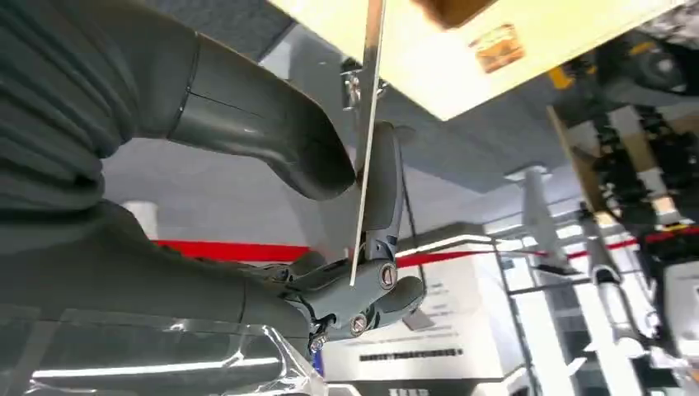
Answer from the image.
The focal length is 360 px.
estimated depth of pixel x=342, y=247 = 4 ft
depth order pixel x=676, y=278 vs pixel x=601, y=54 - farther = Pixel x=676, y=278
camera proximity pixel x=615, y=71 vs pixel x=650, y=116 = Pixel x=615, y=71
